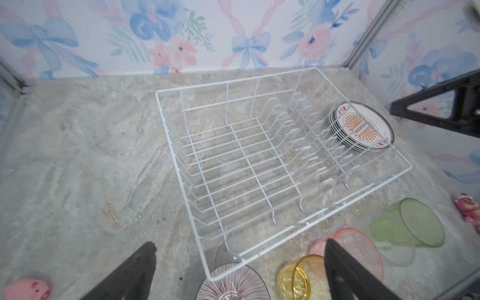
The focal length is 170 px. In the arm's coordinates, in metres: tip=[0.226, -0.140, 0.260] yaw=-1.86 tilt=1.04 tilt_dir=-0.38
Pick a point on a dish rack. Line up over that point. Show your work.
Dish rack: at (269, 173)
Where the gripper would land: (212, 263)
Gap right in the image ≈ 0.126 m
Gap up in the image ≈ 0.178 m
Image right, in the arm's axes = (cos(yaw), sin(yaw)) = (cos(-1.86), sin(-1.86)) = (-0.285, -0.958)
Image up, in the arm's axes = (-sin(yaw), cos(yaw)) = (0.958, -0.285)
Move = gap right · image right + gap up · image up = 0.126 · (-0.285, -0.958) + 0.178 · (0.958, -0.285) = (0.135, -0.171) m
New position = tip + move = (0.226, -0.140) + (0.135, -0.171) = (0.361, -0.311) m
Distance to move = √(0.135² + (-0.171)²) = 0.218 m
Lined up before the move (within 0.02 m)? 0.218 ≥ 0.02, so no
